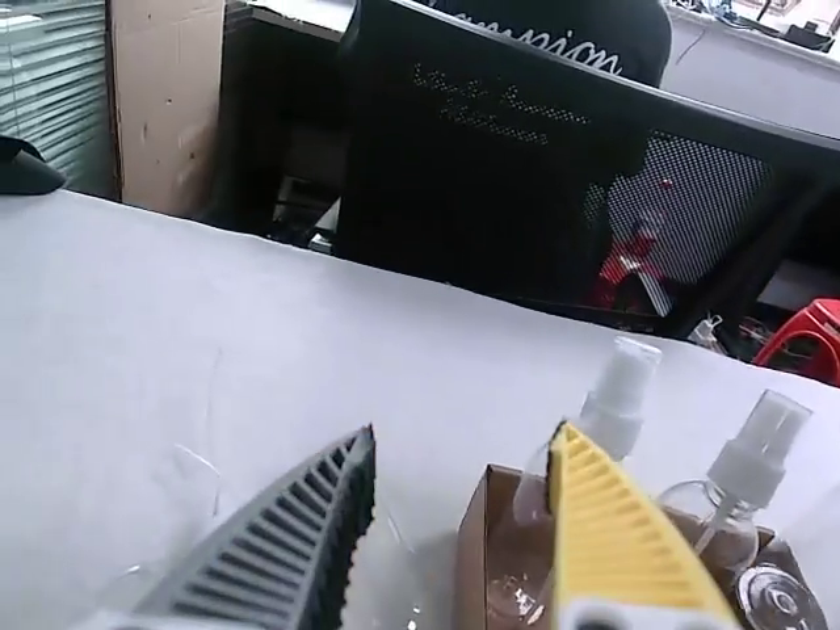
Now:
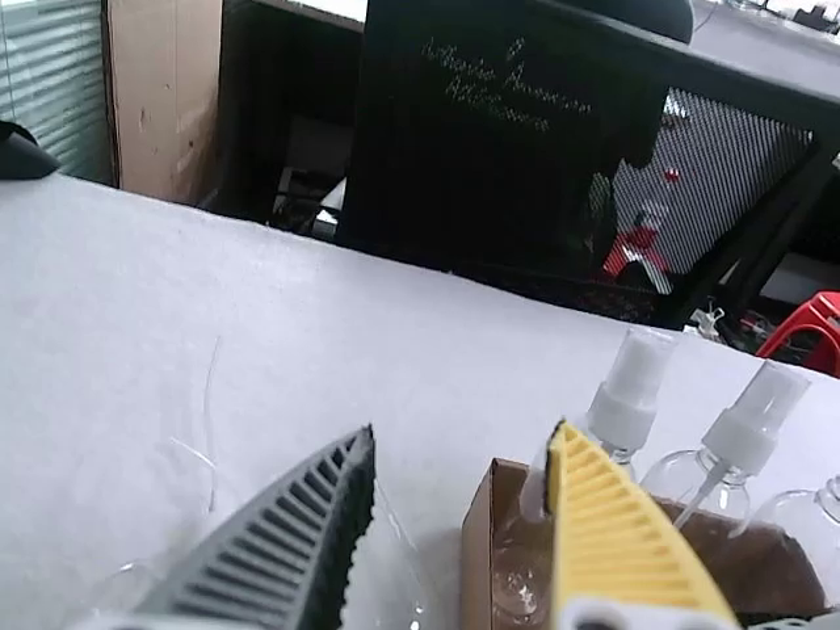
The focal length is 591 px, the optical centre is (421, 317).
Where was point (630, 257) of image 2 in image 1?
[628, 266]
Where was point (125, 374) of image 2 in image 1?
[128, 383]
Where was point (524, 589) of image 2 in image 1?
[519, 591]
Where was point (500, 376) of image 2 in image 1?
[496, 384]
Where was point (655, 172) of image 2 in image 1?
[651, 180]
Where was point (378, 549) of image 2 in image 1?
[377, 551]
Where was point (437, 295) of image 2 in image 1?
[434, 306]
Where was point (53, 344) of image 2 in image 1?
[58, 354]
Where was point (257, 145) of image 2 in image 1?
[258, 159]
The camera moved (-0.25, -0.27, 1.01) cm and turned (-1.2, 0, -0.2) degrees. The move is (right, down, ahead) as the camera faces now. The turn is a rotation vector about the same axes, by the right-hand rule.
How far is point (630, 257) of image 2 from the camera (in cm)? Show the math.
Match in image 1: (628, 266)
Lens distortion: small
With the camera's turn undone = (628, 266) rotated by (1.2, 0, 0.2) degrees = (629, 254)
Parallax in y = 254 − 257 = -3 px, too small to triangulate
Depth ≈ 81.1 cm
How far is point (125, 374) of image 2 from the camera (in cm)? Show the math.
Match in image 1: (128, 383)
Lens distortion: small
With the camera's turn undone = (128, 383) rotated by (1.2, 0, 0.2) degrees = (128, 369)
Parallax in y = 369 − 374 = -5 px, too small to triangulate
Depth ≈ 41.0 cm
